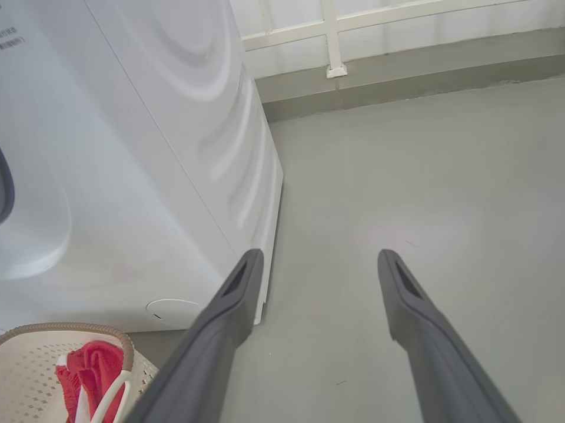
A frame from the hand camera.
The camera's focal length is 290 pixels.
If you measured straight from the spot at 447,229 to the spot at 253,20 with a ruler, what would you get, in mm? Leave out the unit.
995

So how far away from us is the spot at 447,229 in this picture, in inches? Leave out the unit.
22.4

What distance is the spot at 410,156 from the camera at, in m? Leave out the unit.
0.772

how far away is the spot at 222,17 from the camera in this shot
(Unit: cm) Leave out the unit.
53.4

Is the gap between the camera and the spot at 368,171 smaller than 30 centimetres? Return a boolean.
False

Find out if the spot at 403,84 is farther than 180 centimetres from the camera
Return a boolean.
False

